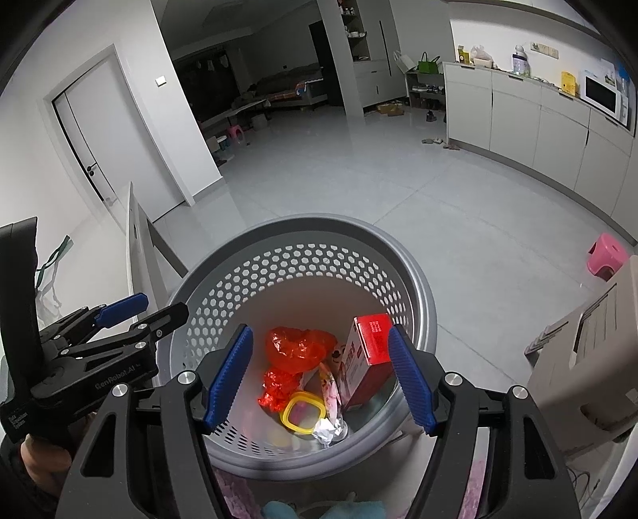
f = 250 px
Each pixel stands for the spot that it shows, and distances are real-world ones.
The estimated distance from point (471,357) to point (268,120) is 4.80 m.
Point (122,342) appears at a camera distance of 0.10 m.
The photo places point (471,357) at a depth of 0.76 m.
